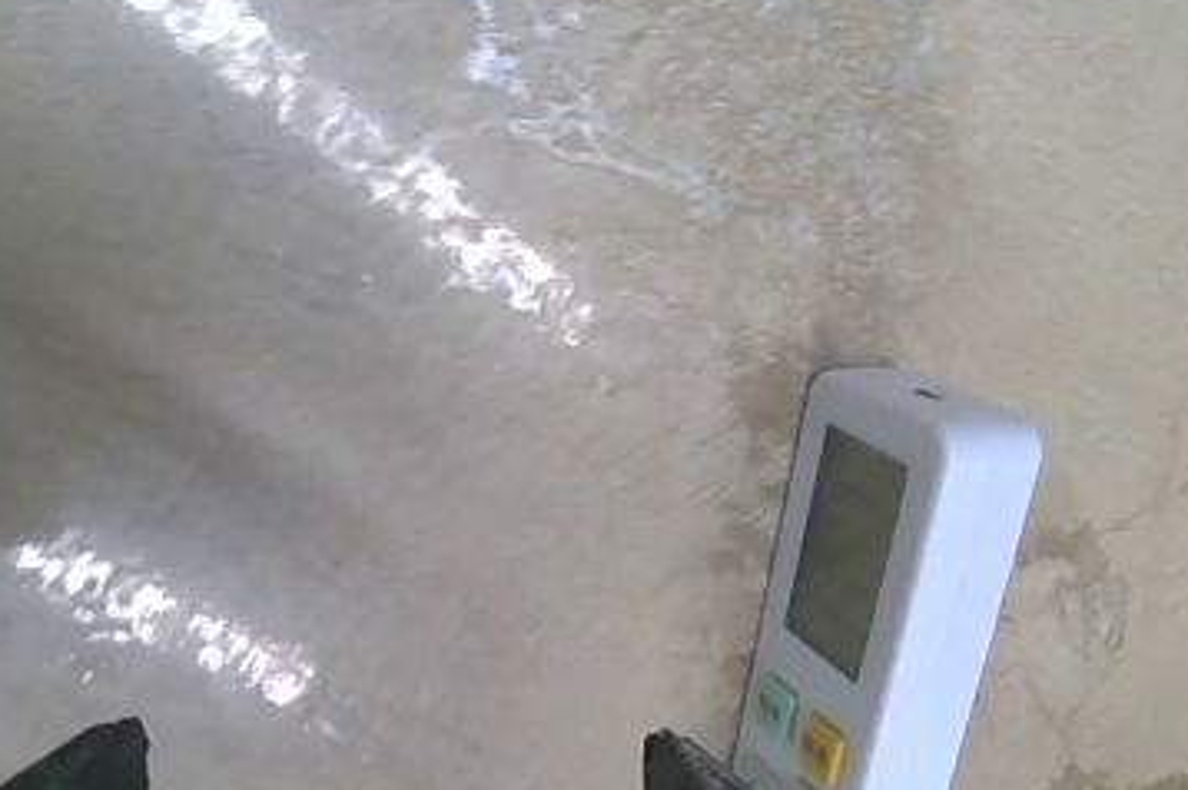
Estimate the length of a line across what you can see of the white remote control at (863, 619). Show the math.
Real size ~ 3.8 cm
Endpoints: (767, 594), (986, 651)
Apparent size = sqrt((986 - 767)**2 + (651 - 594)**2) = 226 px
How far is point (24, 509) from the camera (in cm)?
17.2
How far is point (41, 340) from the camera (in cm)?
16.4
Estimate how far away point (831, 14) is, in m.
0.189
